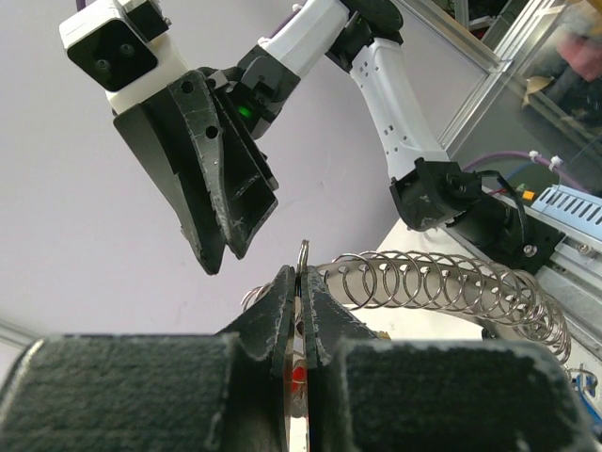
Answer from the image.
- Next, the distance between the point at (6, 290) and the point at (242, 296).
A) 509mm
B) 986mm
C) 263mm
D) 1911mm
- A
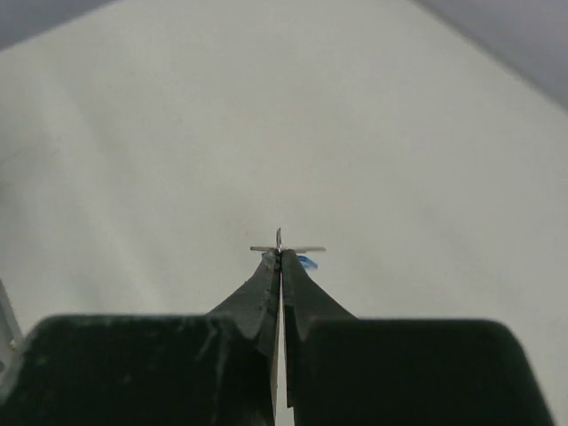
- Next, the distance between the point at (64, 205) and the point at (353, 83).
A) 826mm
B) 1629mm
C) 3212mm
D) 419mm
- D
